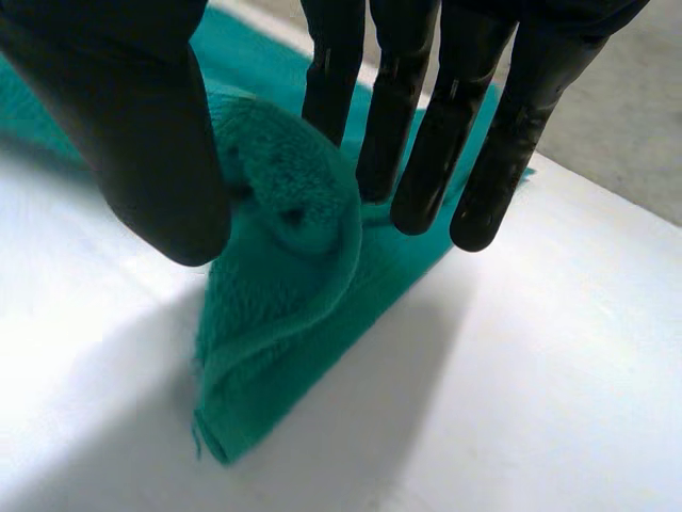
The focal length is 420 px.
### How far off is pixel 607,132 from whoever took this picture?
The depth is 514 mm.

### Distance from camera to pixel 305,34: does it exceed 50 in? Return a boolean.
false

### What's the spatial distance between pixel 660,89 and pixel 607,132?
Roughly 65 mm in a straight line.

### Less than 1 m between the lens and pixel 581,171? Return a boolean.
true

